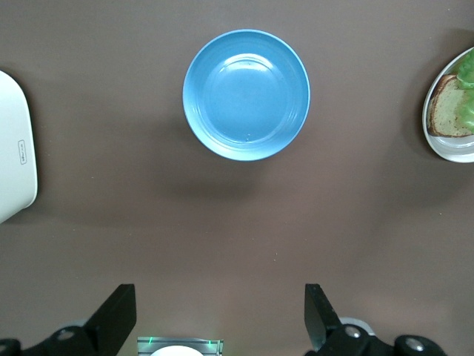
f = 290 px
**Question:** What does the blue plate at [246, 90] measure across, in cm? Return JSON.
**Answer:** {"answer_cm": 19.7}

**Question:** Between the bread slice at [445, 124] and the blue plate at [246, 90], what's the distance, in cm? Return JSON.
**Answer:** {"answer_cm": 34.3}

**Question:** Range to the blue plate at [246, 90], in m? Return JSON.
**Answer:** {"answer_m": 0.462}

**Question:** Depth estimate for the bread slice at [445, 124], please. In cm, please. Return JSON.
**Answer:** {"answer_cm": 48.3}

